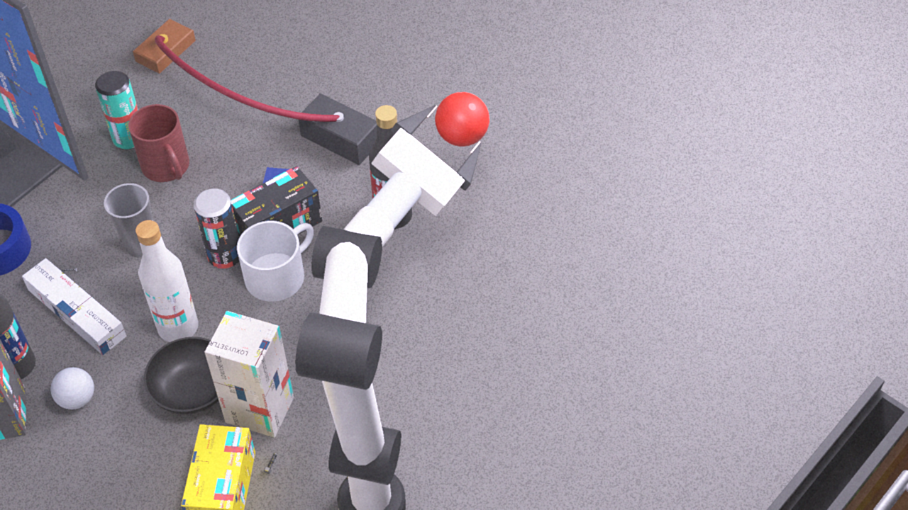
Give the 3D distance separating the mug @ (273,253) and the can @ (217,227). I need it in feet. 0.4 feet
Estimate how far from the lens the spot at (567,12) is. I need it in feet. 7.6 feet
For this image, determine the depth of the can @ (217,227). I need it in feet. 6.2 feet
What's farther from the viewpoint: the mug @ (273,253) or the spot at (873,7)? the spot at (873,7)
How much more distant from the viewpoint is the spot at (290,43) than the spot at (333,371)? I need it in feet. 3.0 feet
